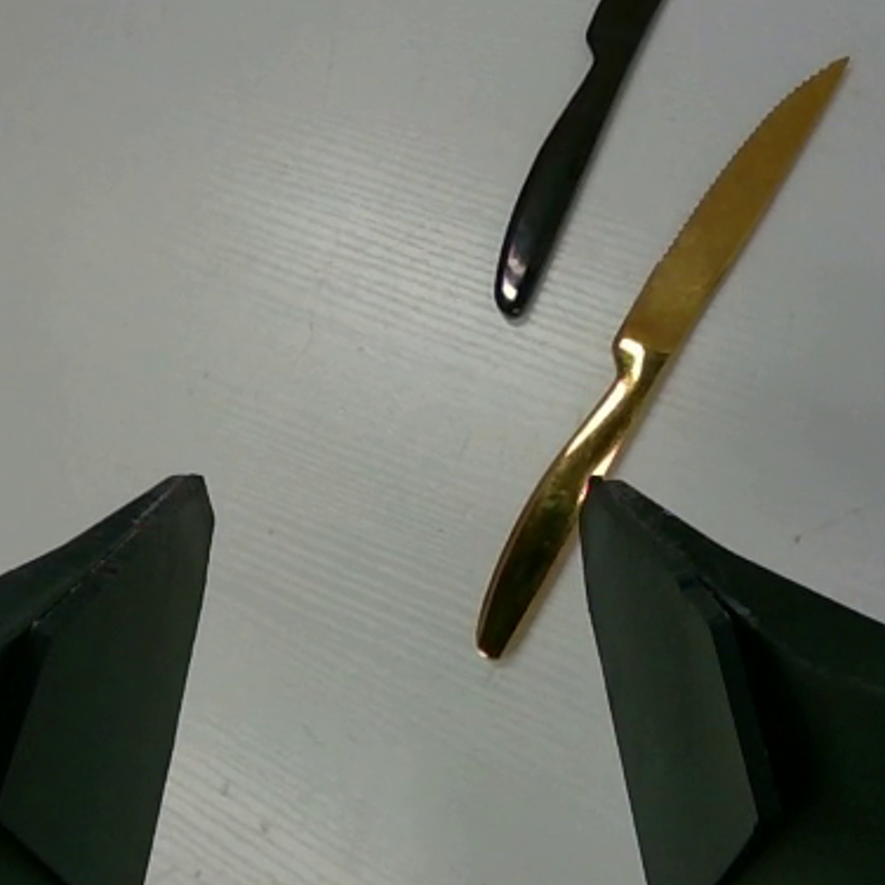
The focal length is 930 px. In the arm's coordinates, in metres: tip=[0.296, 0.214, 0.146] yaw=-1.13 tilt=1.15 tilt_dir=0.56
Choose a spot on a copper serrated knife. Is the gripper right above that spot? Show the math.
Copper serrated knife: at (704, 253)
Where the gripper would land: (528, 561)
Error right in the image ≈ 0.059 m
Error up in the image ≈ 0.093 m
Image right, in the arm's axes = (cos(yaw), sin(yaw)) = (cos(-1.13), sin(-1.13)) = (0.427, -0.904)
Image up, in the arm's axes = (-sin(yaw), cos(yaw)) = (0.904, 0.427)
Move = error right × image right + error up × image up = 0.059 × (0.427, -0.904) + 0.093 × (0.904, 0.427) = (0.109, -0.014) m
New position = tip + move = (0.296, 0.214) + (0.109, -0.014) = (0.405, 0.200) m
Length of the move = √(0.109² + (-0.014)²) = 0.110 m
Lined up (within 0.02 m)? 0.110 ≥ 0.02, so no
